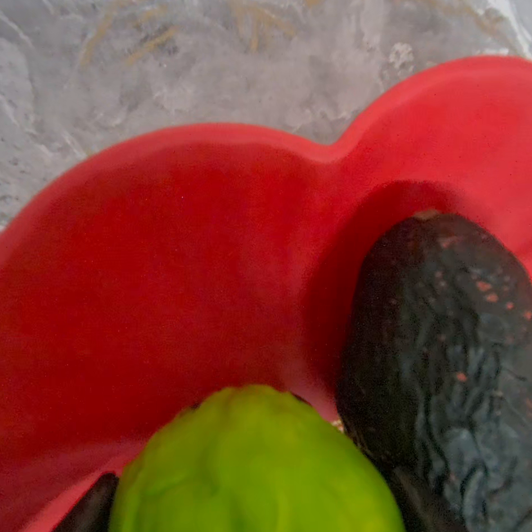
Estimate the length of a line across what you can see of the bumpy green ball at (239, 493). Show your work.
Real span ~ 5.7 cm
Edge pixels: (116, 493), (390, 493)
Apparent span = 390 - 116 = 274 px
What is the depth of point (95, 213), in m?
0.069
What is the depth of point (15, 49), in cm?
10.4
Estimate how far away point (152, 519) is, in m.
0.071
